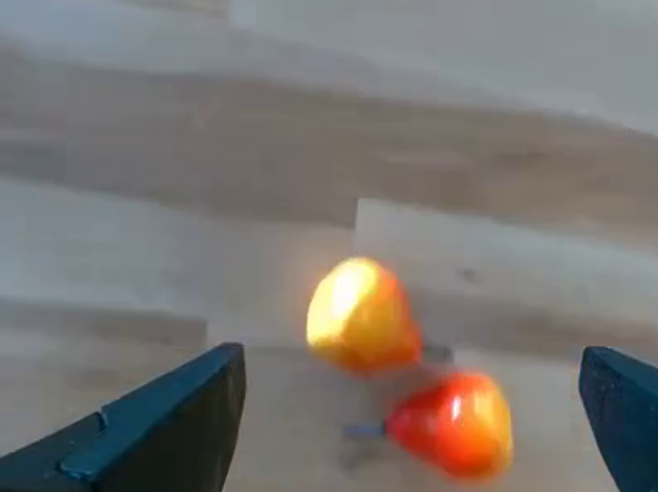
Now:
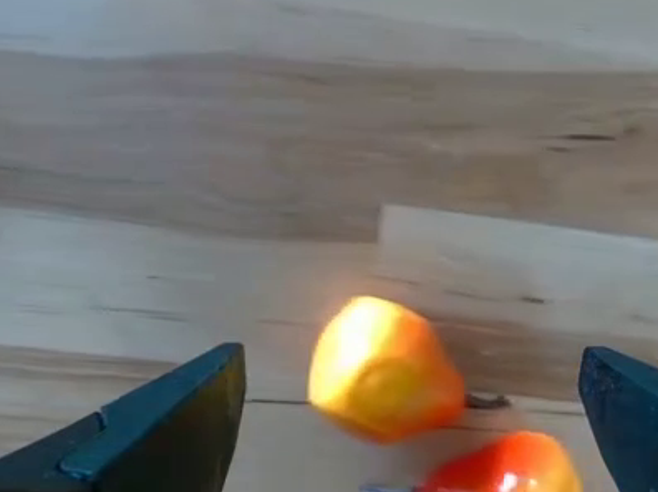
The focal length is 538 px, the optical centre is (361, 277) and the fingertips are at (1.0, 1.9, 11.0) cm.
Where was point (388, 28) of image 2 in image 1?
[364, 68]
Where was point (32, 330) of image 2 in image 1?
[59, 287]
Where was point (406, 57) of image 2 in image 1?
[377, 90]
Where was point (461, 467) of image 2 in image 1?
[421, 403]
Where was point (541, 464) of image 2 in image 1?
[480, 396]
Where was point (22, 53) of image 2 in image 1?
[63, 61]
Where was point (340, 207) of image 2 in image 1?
[323, 200]
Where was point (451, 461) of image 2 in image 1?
[414, 397]
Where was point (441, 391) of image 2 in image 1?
[408, 337]
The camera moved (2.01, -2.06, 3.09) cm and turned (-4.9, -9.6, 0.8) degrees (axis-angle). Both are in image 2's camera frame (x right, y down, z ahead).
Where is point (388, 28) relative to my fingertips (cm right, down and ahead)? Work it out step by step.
Same point in image 1: (364, 68)
Lens distortion: small
Without the rotation = (364, 68) rotated by (4.9, 9.6, -0.8) degrees = (454, 9)
Disparity in x = 454 − 388 = 66 px
Pixels from centre = 454 − 361 = 93 px
Depth = (focal length × move right − pixels from centre × move ahead) ÷ disparity = (538 × 2.01 − 93 × 3.09) ÷ 66 = (1081.38 − 287.37) ÷ 66 = 794.01 ÷ 66 = 12.0 cm
Right of the camera = (x − centre x) × depth ÷ focal length = (388 − 361) × 12.0 ÷ 538 = 0.6 cm
Down from the camera = (y − centre y) × depth ÷ focal length = (28 − 277) × 12.0 ÷ 538 = -5.6 cm
From the fingertips = (right, down, depth) − fingertips = (0.6, -5.6, 12.0) − (1.0, 1.9, 11.0) = (-0.4, -7.5, 1.0) cm
Would the fingertips close on that exact spot? no
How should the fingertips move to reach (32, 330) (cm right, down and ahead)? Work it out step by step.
Same point in image 1: (59, 287)
Lens distortion: small
Without the rotation = (59, 287) rotated by (4.9, 9.6, -0.8) degrees = (168, 245)
Disparity in x = 168 − 32 = 136 px
Pixels from centre = 168 − 361 = -193 px
Depth = (focal length × move right − pixels from centre × move ahead) ÷ disparity = (538 × 2.01 − (-193) × 3.09) ÷ 136 = (1081.38 − (-596.37)) ÷ 136 = 1677.75 ÷ 136 = 12.3 cm
Right of the camera = (x − centre x) × depth ÷ focal length = (32 − 361) × 12.3 ÷ 538 = -7.5 cm
Down from the camera = (y − centre y) × depth ÷ focal length = (330 − 277) × 12.3 ÷ 538 = 1.2 cm
From the fingertips = (right, down, depth) − fingertips = (-7.5, 1.2, 12.3) − (1.0, 1.9, 11.0) = (-8.5, -0.7, 1.3) cm
Would the fingertips close on that exact spot? no
